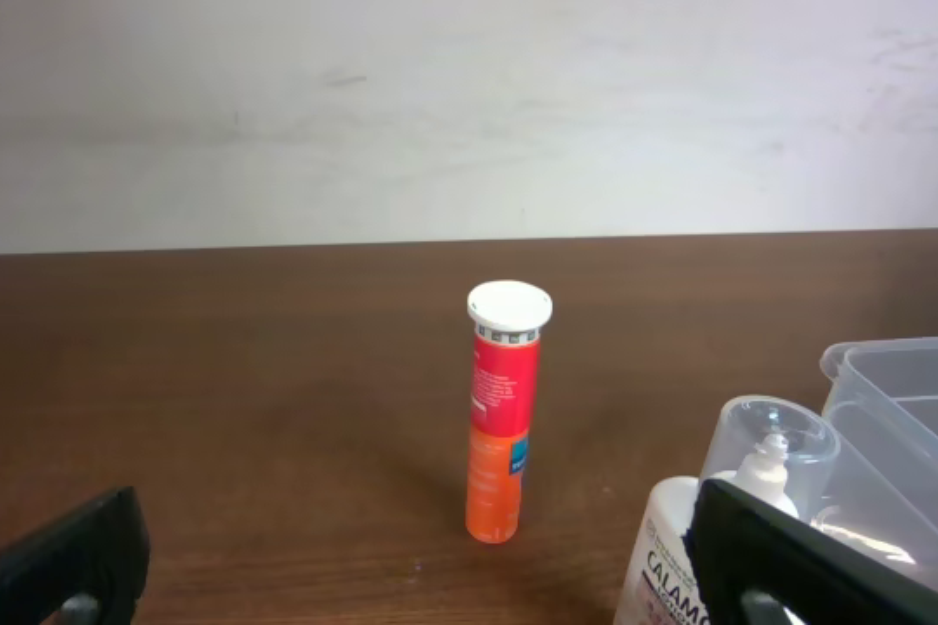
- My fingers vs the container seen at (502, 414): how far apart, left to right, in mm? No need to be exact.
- 35 mm to the right.
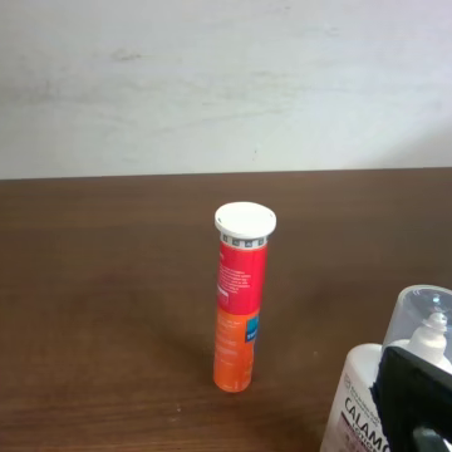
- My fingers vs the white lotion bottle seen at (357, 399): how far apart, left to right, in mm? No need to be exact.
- 85 mm to the right.
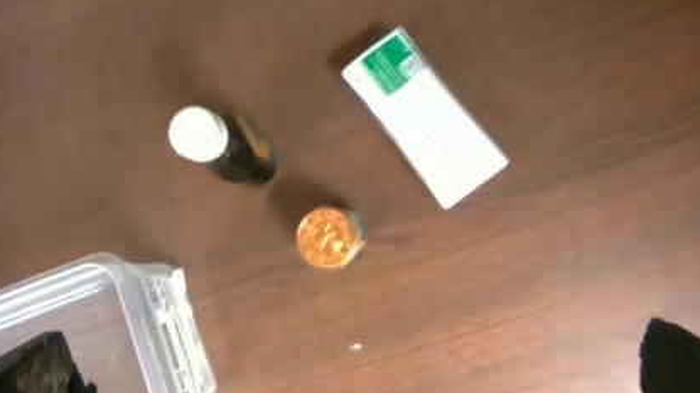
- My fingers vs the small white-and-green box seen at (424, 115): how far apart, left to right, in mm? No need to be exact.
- 60 mm to the right.
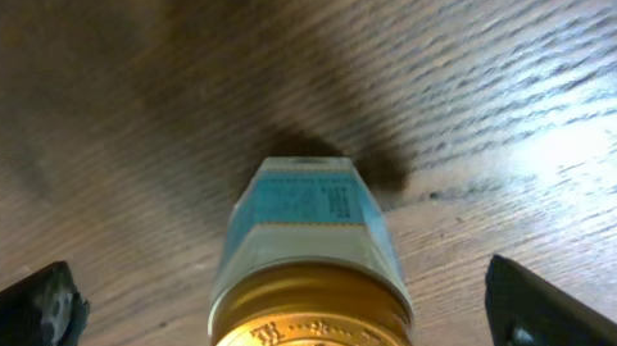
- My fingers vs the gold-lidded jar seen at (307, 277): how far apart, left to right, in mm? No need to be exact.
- 8 mm to the right.
